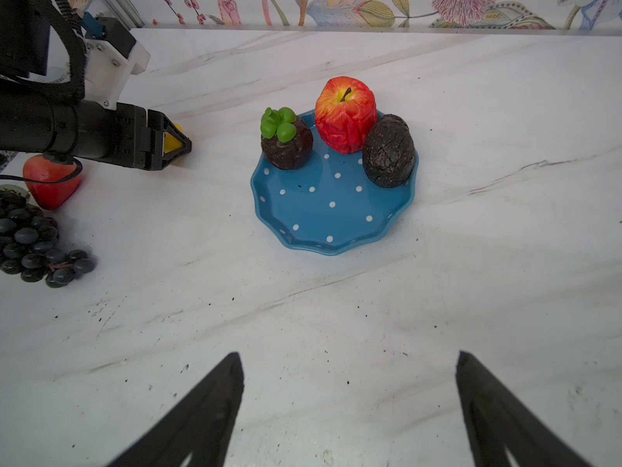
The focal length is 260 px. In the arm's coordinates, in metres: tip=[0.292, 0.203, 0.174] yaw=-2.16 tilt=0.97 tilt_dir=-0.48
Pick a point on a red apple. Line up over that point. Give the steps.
Red apple: at (345, 104)
Where the gripper would land: (379, 375)
Gap right in the image ≈ -0.019 m
Gap up in the image ≈ 0.232 m
Image right, in the arm's axes = (cos(yaw), sin(yaw)) = (cos(-2.16), sin(-2.16)) = (-0.556, -0.831)
Image up, in the arm's axes = (-sin(yaw), cos(yaw)) = (0.831, -0.556)
Move = gap right × image right + gap up × image up = -0.019 × (-0.556, -0.831) + 0.232 × (0.831, -0.556) = (0.203, -0.113) m
Goal = tip + move = (0.292, 0.203) + (0.203, -0.113) = (0.495, 0.090) m
Distance to move = √(0.203² + (-0.113)²) = 0.232 m
Lined up before moving (within 0.02 m)? 0.232 ≥ 0.02, so no
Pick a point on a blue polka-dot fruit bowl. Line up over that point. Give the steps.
Blue polka-dot fruit bowl: at (324, 209)
Where the gripper would land: (379, 375)
Gap right in the image ≈ -0.055 m
Gap up in the image ≈ 0.156 m
Image right, in the arm's axes = (cos(yaw), sin(yaw)) = (cos(-2.16), sin(-2.16)) = (-0.556, -0.831)
Image up, in the arm's axes = (-sin(yaw), cos(yaw)) = (0.831, -0.556)
Move = gap right × image right + gap up × image up = -0.055 × (-0.556, -0.831) + 0.156 × (0.831, -0.556) = (0.160, -0.041) m
Goal = tip + move = (0.292, 0.203) + (0.160, -0.041) = (0.452, 0.162) m
Distance to move = √(0.160² + (-0.041)²) = 0.165 m
Lined up before moving (within 0.02 m)? 0.165 ≥ 0.02, so no
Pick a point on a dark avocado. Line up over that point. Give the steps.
Dark avocado: at (389, 144)
Where the gripper would land: (379, 375)
Gap right in the image ≈ 0.023 m
Gap up in the image ≈ 0.185 m
Image right, in the arm's axes = (cos(yaw), sin(yaw)) = (cos(-2.16), sin(-2.16)) = (-0.556, -0.831)
Image up, in the arm's axes = (-sin(yaw), cos(yaw)) = (0.831, -0.556)
Move = gap right × image right + gap up × image up = 0.023 × (-0.556, -0.831) + 0.185 × (0.831, -0.556) = (0.141, -0.122) m
Goal = tip + move = (0.292, 0.203) + (0.141, -0.122) = (0.433, 0.081) m
Distance to move = √(0.141² + (-0.122)²) = 0.186 m
Lined up before moving (within 0.02 m)? 0.186 ≥ 0.02, so no
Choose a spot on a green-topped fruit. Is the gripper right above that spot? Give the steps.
Green-topped fruit: at (285, 132)
Where the gripper would land: (379, 375)
Gap right in the image ≈ -0.086 m
Gap up in the image ≈ 0.215 m
Image right, in the arm's axes = (cos(yaw), sin(yaw)) = (cos(-2.16), sin(-2.16)) = (-0.556, -0.831)
Image up, in the arm's axes = (-sin(yaw), cos(yaw)) = (0.831, -0.556)
Move = gap right × image right + gap up × image up = -0.086 × (-0.556, -0.831) + 0.215 × (0.831, -0.556) = (0.226, -0.048) m
Goal = tip + move = (0.292, 0.203) + (0.226, -0.048) = (0.518, 0.155) m
Distance to move = √(0.226² + (-0.048)²) = 0.231 m
Lined up (within 0.02 m)? 0.231 ≥ 0.02, so no
